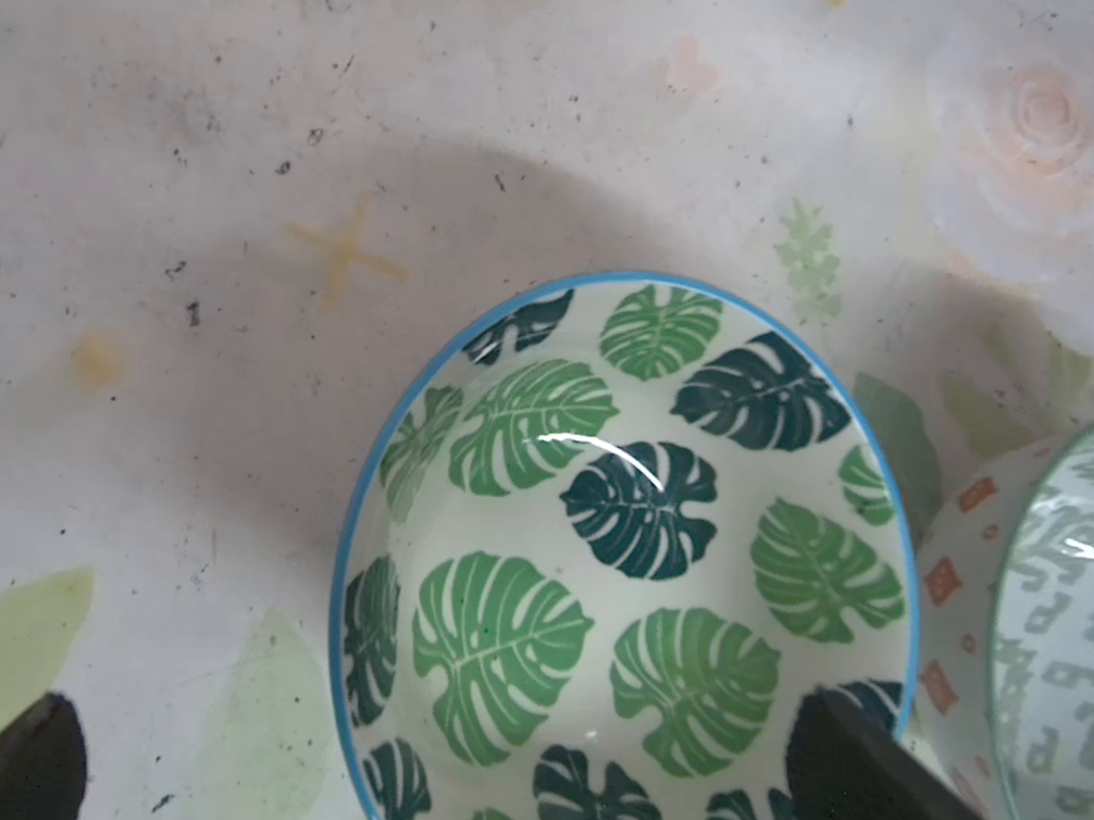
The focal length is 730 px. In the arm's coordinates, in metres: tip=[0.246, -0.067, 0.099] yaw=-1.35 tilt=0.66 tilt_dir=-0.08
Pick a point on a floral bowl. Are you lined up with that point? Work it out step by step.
Floral bowl: at (624, 550)
Spot straight below the gripper: (384, 658)
Offset right in the image ≈ 0.068 m
Offset up in the image ≈ 0.011 m
Image right, in the arm's axes = (cos(yaw), sin(yaw)) = (cos(-1.35), sin(-1.35)) = (0.219, -0.976)
Image up, in the arm's axes = (-sin(yaw), cos(yaw)) = (0.976, 0.219)
Move = offset right × image right + offset up × image up = 0.068 × (0.219, -0.976) + 0.011 × (0.976, 0.219) = (0.026, -0.064) m
New position = tip + move = (0.246, -0.067) + (0.026, -0.064) = (0.272, -0.131) m
Distance to move = √(0.026² + (-0.064)²) = 0.069 m
Lined up (within 0.02 m)? 0.069 ≥ 0.02, so no
